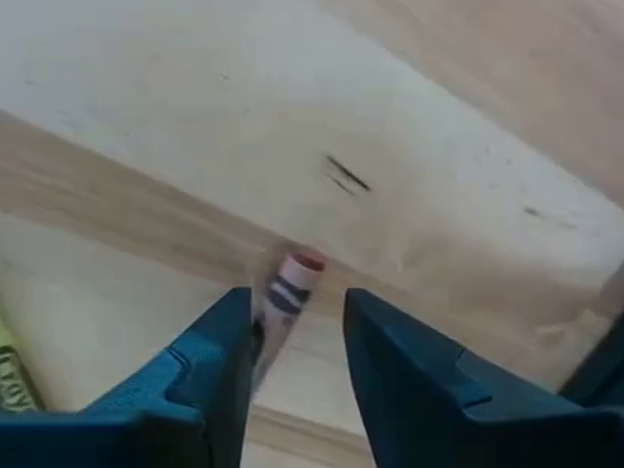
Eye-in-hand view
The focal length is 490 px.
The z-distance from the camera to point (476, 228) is 12.0 centimetres.
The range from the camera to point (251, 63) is 9.2 centimetres.
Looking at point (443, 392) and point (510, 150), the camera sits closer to point (443, 392).
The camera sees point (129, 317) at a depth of 10.4 centimetres.
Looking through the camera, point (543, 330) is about 13.9 centimetres away.
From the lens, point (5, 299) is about 9.5 centimetres away.
